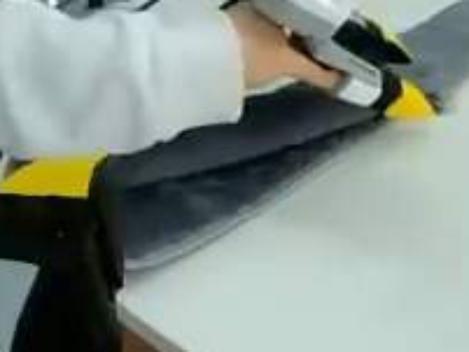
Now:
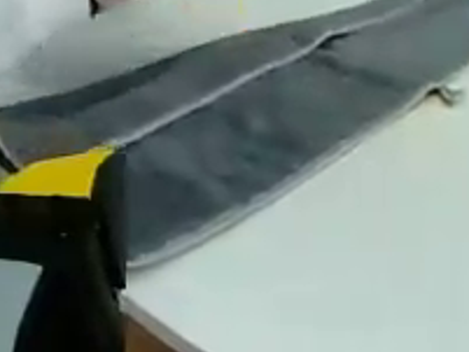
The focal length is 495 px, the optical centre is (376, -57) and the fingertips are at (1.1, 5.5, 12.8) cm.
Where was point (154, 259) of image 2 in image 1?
[152, 263]
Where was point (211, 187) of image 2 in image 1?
[208, 193]
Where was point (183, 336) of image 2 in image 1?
[180, 346]
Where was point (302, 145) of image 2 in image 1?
[296, 154]
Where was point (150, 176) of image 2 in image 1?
[148, 183]
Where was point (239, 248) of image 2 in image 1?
[237, 254]
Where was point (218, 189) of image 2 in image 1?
[215, 195]
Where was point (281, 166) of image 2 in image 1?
[275, 174]
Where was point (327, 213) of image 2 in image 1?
[322, 217]
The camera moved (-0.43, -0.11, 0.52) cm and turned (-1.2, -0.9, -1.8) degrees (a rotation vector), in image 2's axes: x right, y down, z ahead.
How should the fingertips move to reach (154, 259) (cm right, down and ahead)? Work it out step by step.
In image 1: (152, 263)
Lens distortion: too large to triangulate
Depth by eye: about 20.7 cm
Right of the camera: about -12.0 cm
Down from the camera: about 17.1 cm
Offset = (right, down, depth) - fingertips = (-12.0, 17.1, 20.7) - (1.1, 5.5, 12.8) = (-13.1, 11.6, 7.9) cm
Between the fingers? no
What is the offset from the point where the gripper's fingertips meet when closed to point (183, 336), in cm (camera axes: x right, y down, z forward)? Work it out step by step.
In image 1: (180, 346)
Lens distortion: too large to triangulate
Depth by eye: about 16.2 cm
Right of the camera: about -9.0 cm
Down from the camera: about 18.4 cm
Offset = (right, down, depth) - fingertips = (-9.0, 18.4, 16.2) - (1.1, 5.5, 12.8) = (-10.1, 12.9, 3.4) cm
Between the fingers? no
